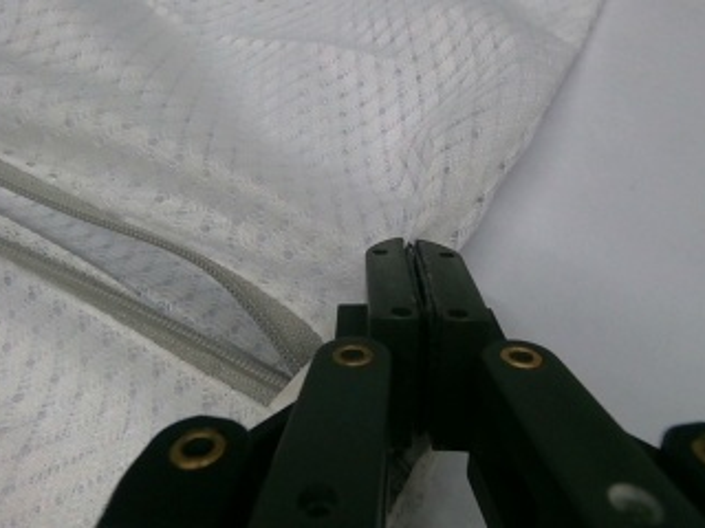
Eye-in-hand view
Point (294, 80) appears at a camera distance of 15cm.
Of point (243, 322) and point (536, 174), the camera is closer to point (243, 322).
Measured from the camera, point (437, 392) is 7cm away.
